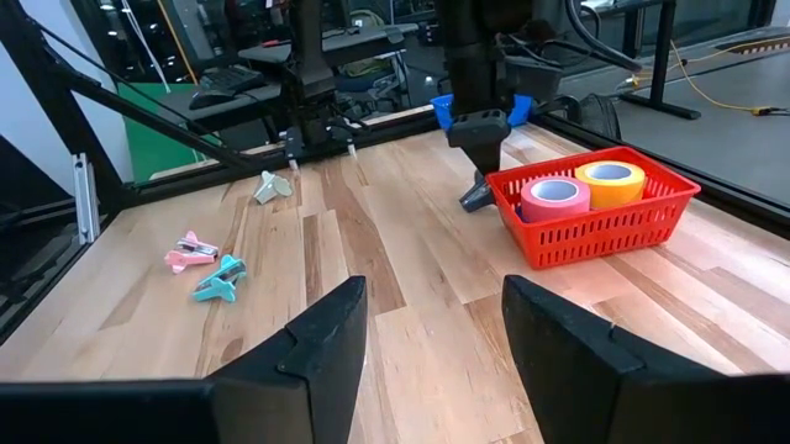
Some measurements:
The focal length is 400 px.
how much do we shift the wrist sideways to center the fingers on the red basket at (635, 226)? 19.0 centimetres right
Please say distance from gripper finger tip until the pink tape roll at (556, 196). 29.5 centimetres
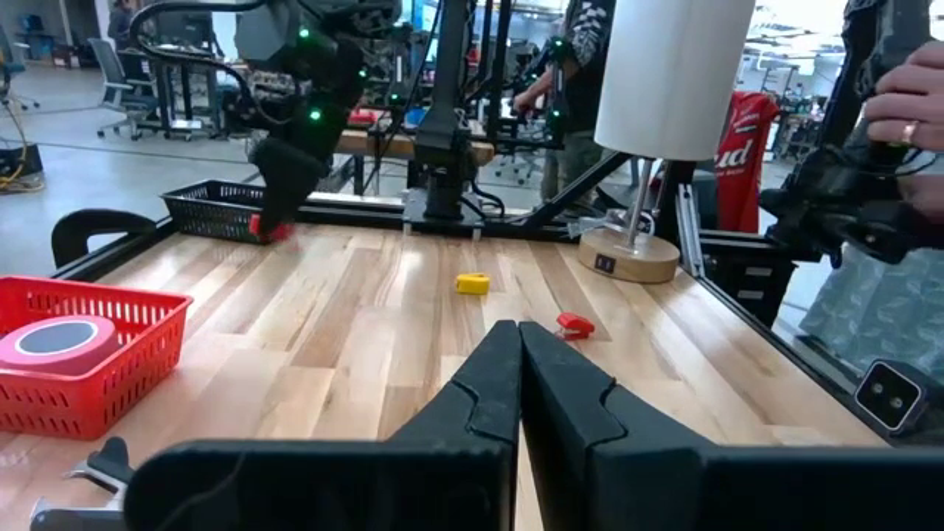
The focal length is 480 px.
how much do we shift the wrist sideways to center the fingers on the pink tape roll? 28.5 centimetres left
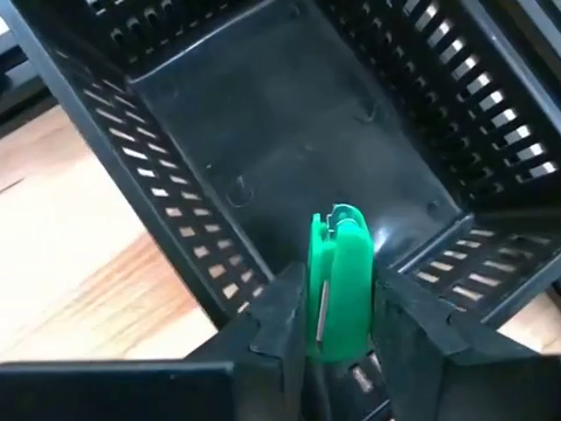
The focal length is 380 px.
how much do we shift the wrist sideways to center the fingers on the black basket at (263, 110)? 2.6 centimetres left
